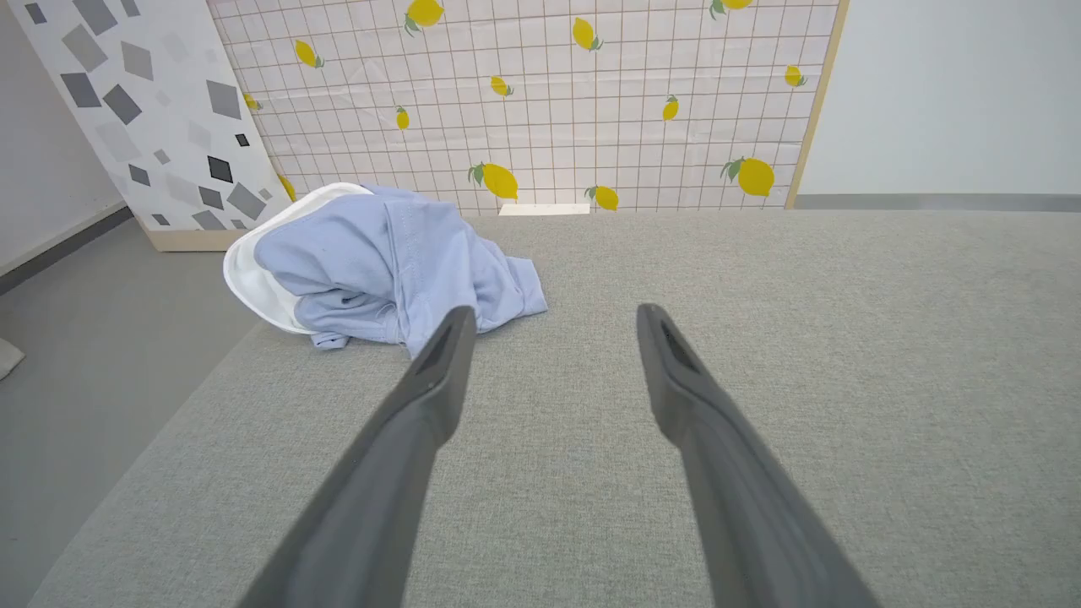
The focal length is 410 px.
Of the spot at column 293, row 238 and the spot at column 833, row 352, the spot at column 833, row 352 is lower.
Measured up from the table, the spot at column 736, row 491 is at 16.1 centimetres.
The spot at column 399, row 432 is 16.5 centimetres above the table.
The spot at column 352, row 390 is 0.0 centimetres above the table.
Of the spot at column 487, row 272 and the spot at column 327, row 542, the spot at column 327, row 542 is higher.
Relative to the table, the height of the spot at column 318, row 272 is 5.6 centimetres.
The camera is 22.6 centimetres above the table.
